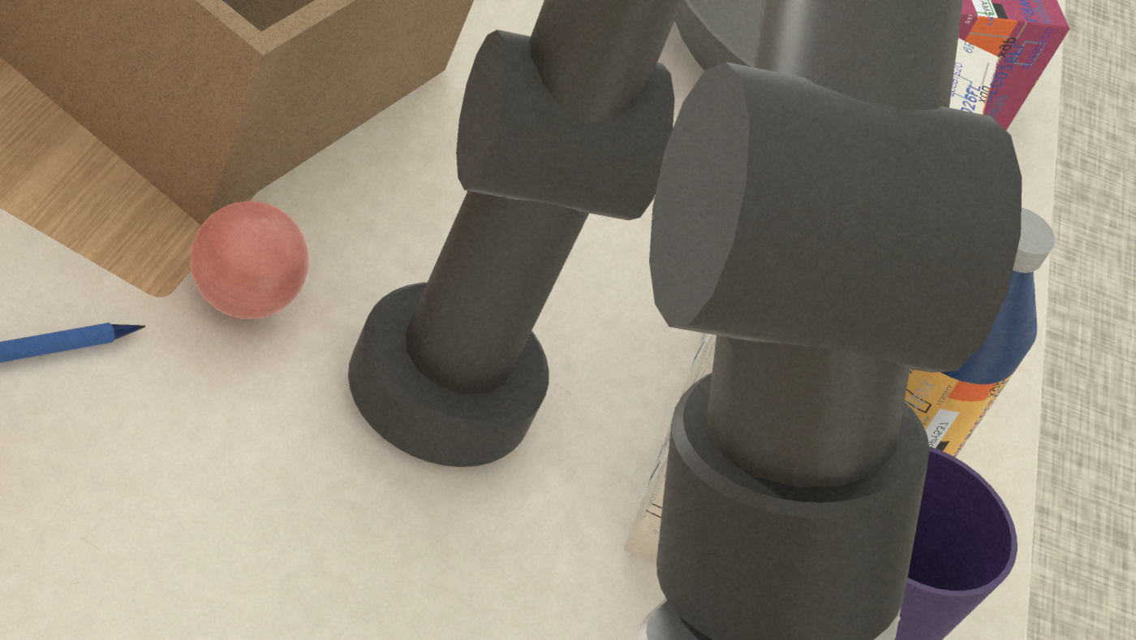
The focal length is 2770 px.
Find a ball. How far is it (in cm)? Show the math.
Location: (249, 260)
Edges: (191, 259), (308, 259)
Apparent size = 308 - 191 = 117 px
Actual size ≈ 5.6 cm
Distance from the camera = focal length · actual size / apparent size = 2770 · 5.6 / 117 = 132.6 cm
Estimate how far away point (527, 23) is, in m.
1.56
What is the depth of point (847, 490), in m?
0.76
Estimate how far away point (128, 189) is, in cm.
137.4
